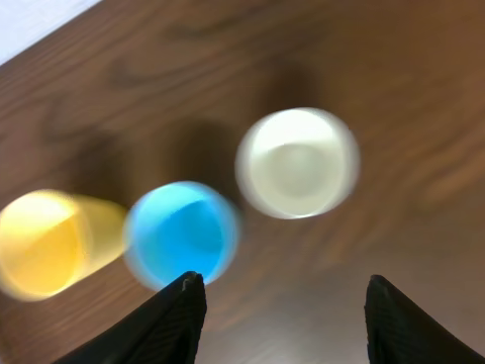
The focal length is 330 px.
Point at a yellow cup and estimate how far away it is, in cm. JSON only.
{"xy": [56, 239], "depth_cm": 26.4}
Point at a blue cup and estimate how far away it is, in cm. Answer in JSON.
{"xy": [181, 220], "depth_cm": 30.5}
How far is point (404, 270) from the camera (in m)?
0.302
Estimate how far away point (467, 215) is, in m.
0.300
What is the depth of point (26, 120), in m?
0.338
